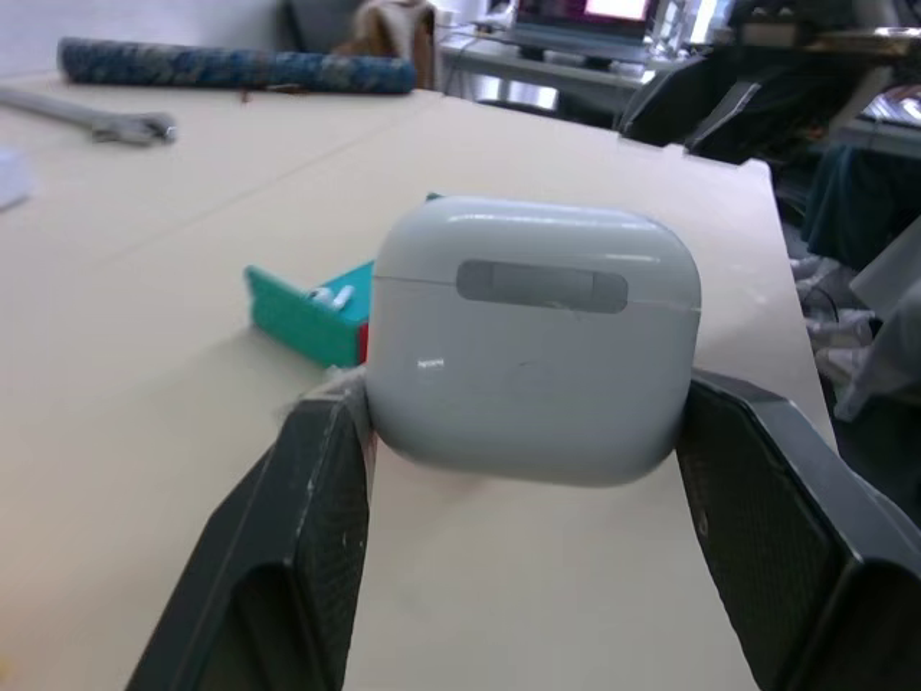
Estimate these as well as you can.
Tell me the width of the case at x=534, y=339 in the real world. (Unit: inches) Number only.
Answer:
2.0
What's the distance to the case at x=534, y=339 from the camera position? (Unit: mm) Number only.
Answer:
86
